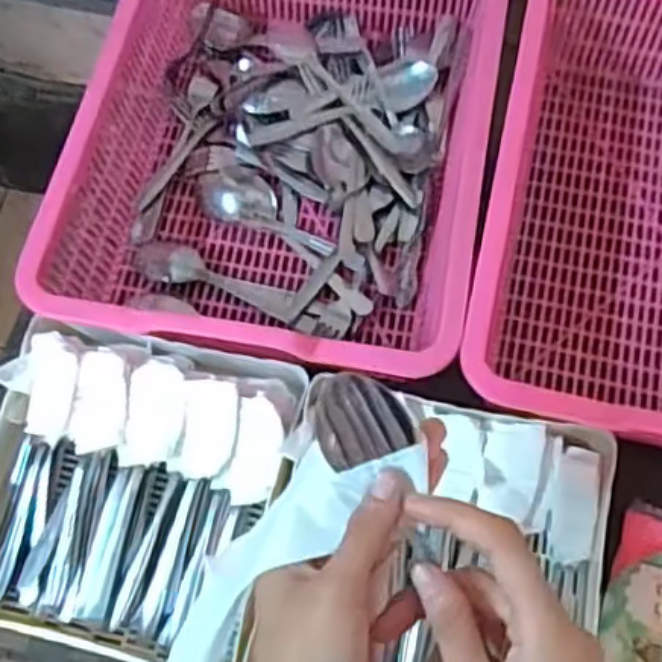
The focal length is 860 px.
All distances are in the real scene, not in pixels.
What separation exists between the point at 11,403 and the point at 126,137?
0.787 ft

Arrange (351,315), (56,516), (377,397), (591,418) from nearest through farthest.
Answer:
(377,397) → (591,418) → (56,516) → (351,315)

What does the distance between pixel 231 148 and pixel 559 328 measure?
32.3 centimetres

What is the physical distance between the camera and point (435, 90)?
29.09 inches

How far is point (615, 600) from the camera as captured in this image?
1.982 feet

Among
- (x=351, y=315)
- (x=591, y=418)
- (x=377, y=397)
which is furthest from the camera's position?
(x=351, y=315)

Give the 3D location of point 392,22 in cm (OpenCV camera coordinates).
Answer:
(5.6, -28.4, 77.1)

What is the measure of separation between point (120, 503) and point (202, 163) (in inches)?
12.04

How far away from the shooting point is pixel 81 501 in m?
0.62

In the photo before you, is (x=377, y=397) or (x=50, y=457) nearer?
(x=377, y=397)

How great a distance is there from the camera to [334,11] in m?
0.76

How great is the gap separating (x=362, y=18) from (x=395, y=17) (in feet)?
0.10

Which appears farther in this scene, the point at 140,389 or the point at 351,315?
the point at 351,315

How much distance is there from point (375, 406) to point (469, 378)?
237 millimetres

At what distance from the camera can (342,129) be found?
732 mm

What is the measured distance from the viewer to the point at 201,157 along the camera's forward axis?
759mm

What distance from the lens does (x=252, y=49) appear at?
2.583ft

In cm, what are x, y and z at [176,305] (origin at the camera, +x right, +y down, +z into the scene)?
(-12.8, -2.2, 71.5)

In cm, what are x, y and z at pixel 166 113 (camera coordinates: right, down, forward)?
(-15.0, -19.9, 76.7)

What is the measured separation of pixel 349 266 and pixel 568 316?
0.586 ft

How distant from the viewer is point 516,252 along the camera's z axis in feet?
2.34

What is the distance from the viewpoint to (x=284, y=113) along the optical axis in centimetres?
75.3

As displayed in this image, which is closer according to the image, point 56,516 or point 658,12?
point 56,516
